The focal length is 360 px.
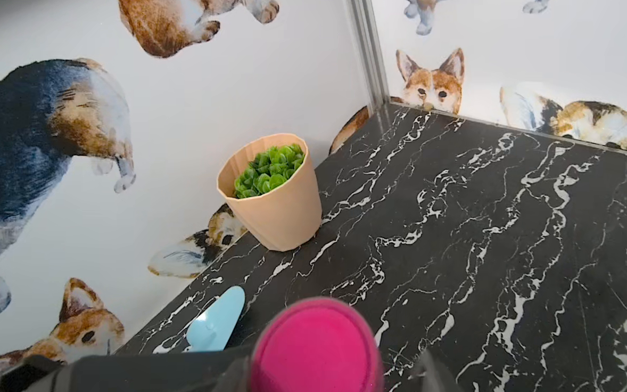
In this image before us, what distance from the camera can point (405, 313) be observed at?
408mm

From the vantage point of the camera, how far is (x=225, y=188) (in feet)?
1.672

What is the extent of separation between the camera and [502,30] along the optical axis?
20.39 inches

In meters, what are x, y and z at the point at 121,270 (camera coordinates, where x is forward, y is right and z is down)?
(0.547, -0.274, 0.099)

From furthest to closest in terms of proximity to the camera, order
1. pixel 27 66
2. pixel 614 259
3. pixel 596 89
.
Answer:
pixel 596 89, pixel 27 66, pixel 614 259

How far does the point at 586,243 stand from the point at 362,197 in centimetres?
29.1

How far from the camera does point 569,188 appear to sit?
17.47 inches

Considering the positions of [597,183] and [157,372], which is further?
[597,183]

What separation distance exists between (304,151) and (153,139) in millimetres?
209

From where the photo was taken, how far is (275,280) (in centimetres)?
50.7

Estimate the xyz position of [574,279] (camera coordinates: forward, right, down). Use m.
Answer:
(0.368, 0.280, 0.084)

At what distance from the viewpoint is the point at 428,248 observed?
0.454 metres

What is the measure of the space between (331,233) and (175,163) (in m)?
0.249

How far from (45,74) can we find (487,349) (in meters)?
0.550

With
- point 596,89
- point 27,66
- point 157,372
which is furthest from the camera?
point 596,89

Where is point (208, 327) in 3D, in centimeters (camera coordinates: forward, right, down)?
(47.6, -13.1, 15.4)

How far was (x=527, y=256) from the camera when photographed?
0.402m

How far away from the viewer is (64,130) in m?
0.449

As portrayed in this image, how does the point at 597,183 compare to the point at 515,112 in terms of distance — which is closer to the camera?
the point at 597,183

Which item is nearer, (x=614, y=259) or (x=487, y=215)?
(x=614, y=259)

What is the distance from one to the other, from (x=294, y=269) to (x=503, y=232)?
0.915ft

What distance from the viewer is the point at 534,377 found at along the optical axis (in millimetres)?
325

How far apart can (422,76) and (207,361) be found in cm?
65.7
